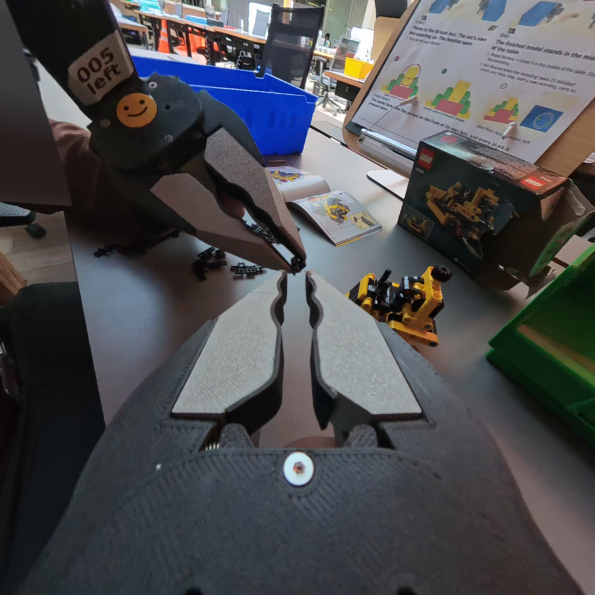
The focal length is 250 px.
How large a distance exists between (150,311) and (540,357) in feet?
1.004

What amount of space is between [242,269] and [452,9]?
486 mm

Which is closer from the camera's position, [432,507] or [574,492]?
[432,507]

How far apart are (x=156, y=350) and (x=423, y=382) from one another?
0.185 meters

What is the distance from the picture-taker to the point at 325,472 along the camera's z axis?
4.9 cm

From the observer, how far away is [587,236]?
4.645ft

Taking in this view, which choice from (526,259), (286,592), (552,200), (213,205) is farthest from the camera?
(526,259)

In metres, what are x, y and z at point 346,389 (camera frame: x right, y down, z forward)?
(0.014, 0.026, 0.070)

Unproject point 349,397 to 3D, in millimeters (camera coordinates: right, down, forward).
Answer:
(14, 27, 68)

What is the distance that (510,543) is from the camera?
0.135 feet

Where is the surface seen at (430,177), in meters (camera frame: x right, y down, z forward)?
(0.165, -0.148, 0.309)

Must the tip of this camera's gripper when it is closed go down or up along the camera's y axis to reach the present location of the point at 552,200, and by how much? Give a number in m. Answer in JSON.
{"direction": "up", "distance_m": 0.076}

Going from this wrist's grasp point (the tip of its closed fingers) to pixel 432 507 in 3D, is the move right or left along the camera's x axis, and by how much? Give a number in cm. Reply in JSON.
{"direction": "right", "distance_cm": 2.5}

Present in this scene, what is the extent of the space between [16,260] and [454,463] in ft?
5.697

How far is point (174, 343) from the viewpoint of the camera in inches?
7.69

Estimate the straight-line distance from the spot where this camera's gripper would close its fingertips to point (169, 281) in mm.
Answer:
149

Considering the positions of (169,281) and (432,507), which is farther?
(169,281)

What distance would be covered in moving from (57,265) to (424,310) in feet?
5.174

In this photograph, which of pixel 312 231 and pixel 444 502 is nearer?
pixel 444 502

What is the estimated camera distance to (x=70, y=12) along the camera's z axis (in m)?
0.114

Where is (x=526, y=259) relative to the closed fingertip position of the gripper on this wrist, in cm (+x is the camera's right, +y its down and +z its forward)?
(24.7, -2.7, 11.6)

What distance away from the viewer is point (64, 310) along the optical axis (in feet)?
1.191

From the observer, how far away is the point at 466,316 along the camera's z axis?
270mm

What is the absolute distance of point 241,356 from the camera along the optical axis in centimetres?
8.0

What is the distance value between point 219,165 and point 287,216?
0.181 ft

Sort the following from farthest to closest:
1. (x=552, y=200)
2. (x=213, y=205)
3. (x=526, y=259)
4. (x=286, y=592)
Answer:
1. (x=526, y=259)
2. (x=552, y=200)
3. (x=213, y=205)
4. (x=286, y=592)

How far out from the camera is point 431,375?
0.245ft
